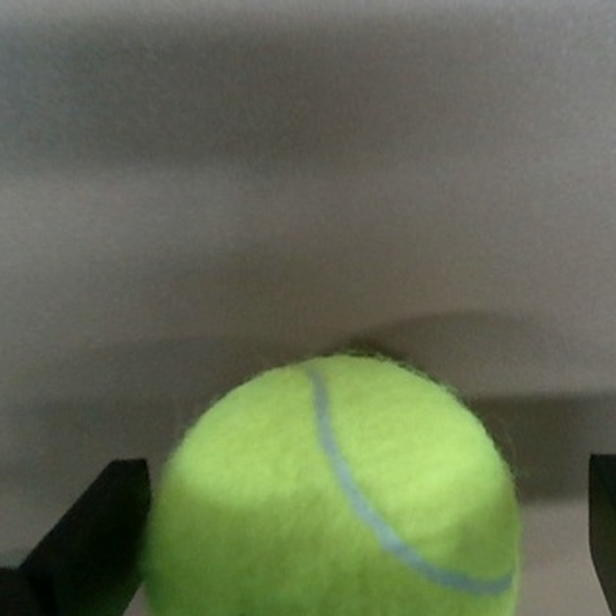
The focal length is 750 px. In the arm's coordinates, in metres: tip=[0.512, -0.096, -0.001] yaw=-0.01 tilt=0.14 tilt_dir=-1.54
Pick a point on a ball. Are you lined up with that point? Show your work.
Ball: pixel (332, 522)
Where the gripper would land: (371, 463)
Error right in the image ≈ -0.003 m
Error up in the image ≈ 0.023 m (measured in the arm's xy plane; from this camera angle, the point appears below the landing spot)
Image right, in the arm's axes = (cos(yaw), sin(yaw)) = (cos(-0.01), sin(-0.01)) = (1.000, -0.010)
Image up, in the arm's axes = (-sin(yaw), cos(yaw)) = (0.010, 1.000)
Move = error right * image right + error up * image up = -0.003 * (1.000, -0.010) + 0.023 * (0.010, 1.000) = (-0.003, 0.023) m
Goal = tip + move = (0.512, -0.096) + (-0.003, 0.023) = (0.509, -0.073) m
Distance to move = sqrt((-0.003)^2 + 0.023^2) = 0.023 m
Lined up (within 0.02 m)? 0.023 >= 0.02, so no
